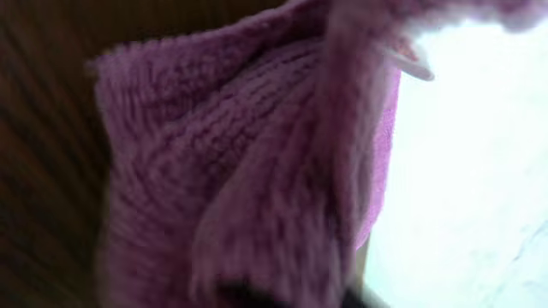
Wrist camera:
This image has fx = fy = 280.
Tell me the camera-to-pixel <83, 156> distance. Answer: 6.6 cm.
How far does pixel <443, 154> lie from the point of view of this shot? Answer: 26.5 cm.
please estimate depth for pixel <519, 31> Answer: 19.1 cm.
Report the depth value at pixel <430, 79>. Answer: 23.5 cm.
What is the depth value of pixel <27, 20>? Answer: 5.2 cm.
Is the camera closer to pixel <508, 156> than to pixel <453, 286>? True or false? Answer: True.
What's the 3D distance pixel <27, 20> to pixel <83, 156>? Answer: 2.9 cm.
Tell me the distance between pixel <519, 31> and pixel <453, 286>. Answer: 31.6 cm.
